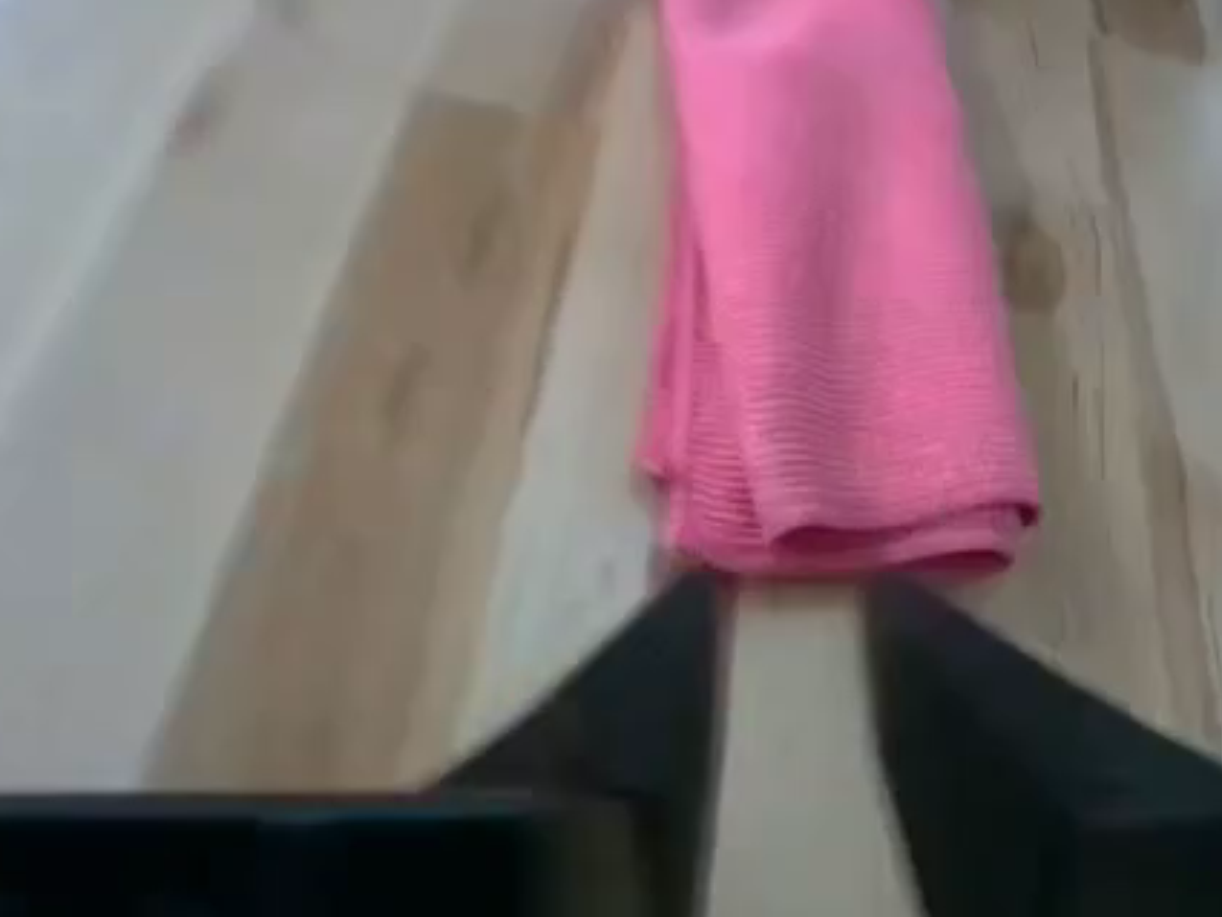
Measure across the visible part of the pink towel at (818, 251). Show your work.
Actual span ≈ 6.8 cm
Opposite edges: (671, 251), (990, 251)
Span in the image = 990 - 671 = 319 px
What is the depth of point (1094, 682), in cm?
18.0
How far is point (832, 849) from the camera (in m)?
0.15
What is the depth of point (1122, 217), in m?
0.25
